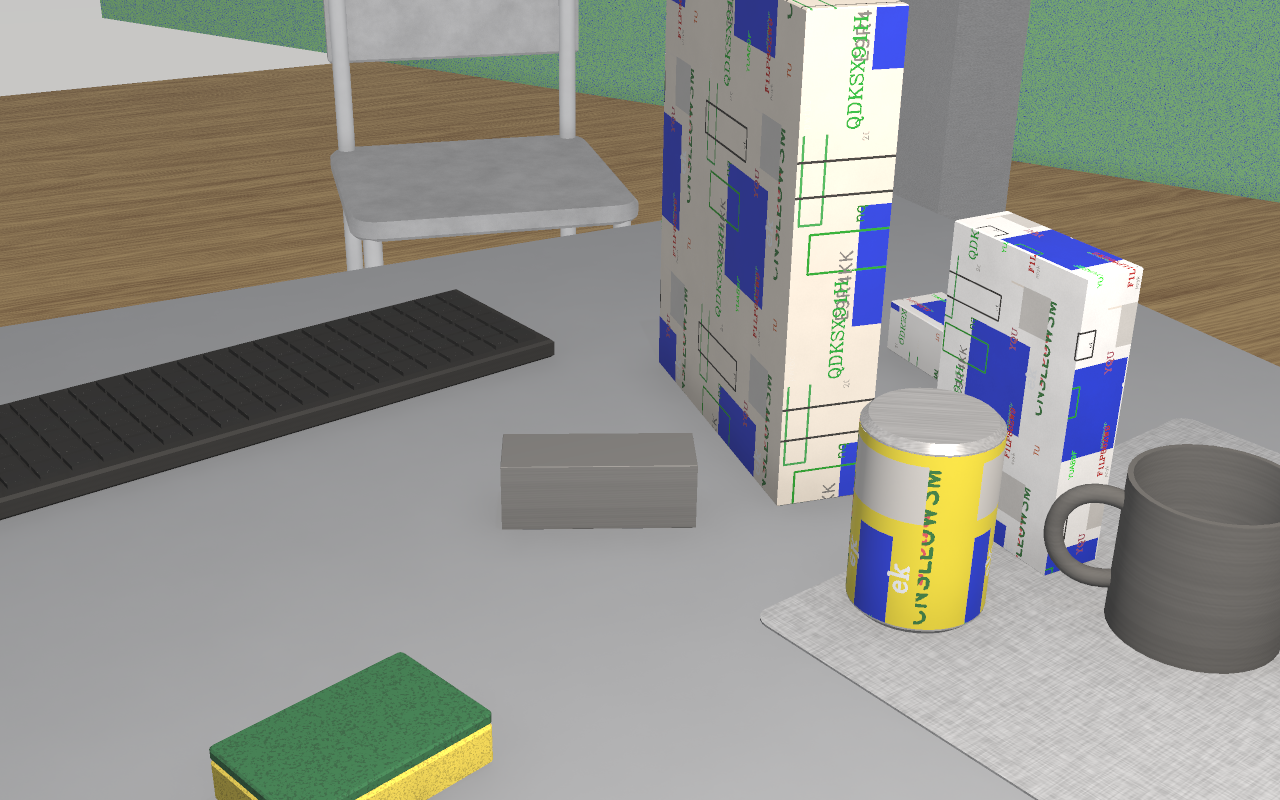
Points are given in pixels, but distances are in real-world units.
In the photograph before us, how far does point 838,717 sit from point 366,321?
0.536 metres

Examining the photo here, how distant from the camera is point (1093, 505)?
0.838 metres

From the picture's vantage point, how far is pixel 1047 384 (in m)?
0.808

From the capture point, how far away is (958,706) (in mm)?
733

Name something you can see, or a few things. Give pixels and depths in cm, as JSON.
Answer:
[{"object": "mug", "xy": [1187, 562], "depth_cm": 74.1}, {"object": "block", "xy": [598, 481], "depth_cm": 87.1}]

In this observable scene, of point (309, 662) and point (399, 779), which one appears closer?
point (399, 779)

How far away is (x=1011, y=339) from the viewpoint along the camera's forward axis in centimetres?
82.7

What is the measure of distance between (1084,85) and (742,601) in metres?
3.526

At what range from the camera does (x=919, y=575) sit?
30.32 inches

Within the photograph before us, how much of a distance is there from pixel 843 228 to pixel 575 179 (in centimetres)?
161.3

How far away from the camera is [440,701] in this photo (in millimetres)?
686

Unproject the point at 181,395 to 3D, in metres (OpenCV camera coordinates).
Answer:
(-0.303, -0.003, 1.007)

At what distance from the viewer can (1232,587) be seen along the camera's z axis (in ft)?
2.424

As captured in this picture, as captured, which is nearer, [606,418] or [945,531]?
[945,531]

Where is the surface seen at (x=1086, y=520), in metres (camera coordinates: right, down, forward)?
(0.247, 0.067, 0.840)

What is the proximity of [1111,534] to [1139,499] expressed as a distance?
0.134 meters

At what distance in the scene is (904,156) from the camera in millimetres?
3101

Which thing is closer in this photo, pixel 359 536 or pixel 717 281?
pixel 359 536
